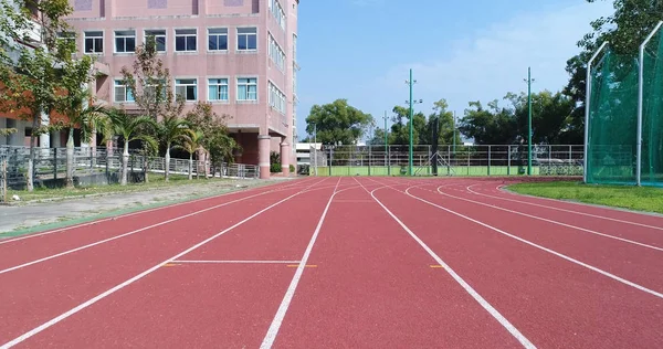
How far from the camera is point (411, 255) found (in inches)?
304

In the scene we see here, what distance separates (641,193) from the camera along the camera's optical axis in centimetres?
2003

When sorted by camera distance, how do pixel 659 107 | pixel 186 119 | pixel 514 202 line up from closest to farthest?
pixel 514 202 < pixel 659 107 < pixel 186 119

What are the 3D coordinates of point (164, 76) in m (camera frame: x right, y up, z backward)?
(-12.57, 7.35, -35.44)

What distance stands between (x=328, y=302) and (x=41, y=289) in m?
3.52

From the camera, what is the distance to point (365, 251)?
26.5ft

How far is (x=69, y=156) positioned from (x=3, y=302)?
18068mm

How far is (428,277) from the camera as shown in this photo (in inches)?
247

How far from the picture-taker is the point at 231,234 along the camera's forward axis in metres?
9.98

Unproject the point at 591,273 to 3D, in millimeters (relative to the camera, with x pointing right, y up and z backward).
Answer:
(3615, -1374, -6555)

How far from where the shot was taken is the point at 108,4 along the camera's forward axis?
42750mm

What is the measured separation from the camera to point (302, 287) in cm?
579

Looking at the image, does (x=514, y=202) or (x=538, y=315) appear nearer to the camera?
(x=538, y=315)

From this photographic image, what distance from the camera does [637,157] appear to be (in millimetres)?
25141

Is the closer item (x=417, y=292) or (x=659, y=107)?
(x=417, y=292)

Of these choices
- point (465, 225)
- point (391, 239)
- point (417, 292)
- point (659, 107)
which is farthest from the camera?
point (659, 107)

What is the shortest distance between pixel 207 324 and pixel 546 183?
30.8m

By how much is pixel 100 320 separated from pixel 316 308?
83.8 inches

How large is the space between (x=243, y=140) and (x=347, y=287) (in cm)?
4426

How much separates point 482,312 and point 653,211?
12634 mm

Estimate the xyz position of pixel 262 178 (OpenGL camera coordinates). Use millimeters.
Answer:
(-6240, -349, -42625)

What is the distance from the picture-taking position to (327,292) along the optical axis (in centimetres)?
559
